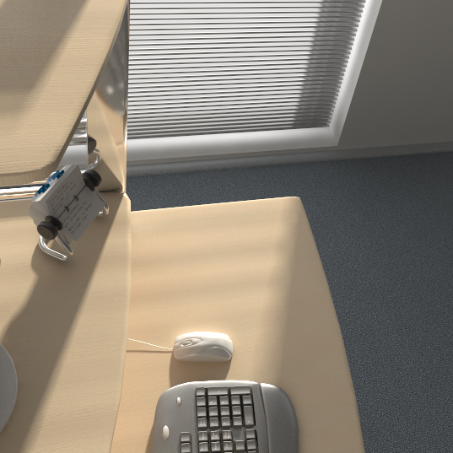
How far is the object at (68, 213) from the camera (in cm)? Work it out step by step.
Edges: (99, 174), (39, 244)
True size ~ 16.7 cm
Size in pixels = sqrt((99 - 39)**2 + (244 - 174)**2) = 92 px
Focal length ~ 750 px
Distance from the camera = focal length * true size / size in pixels = 750 * 16.7 / 92 = 136.1 cm
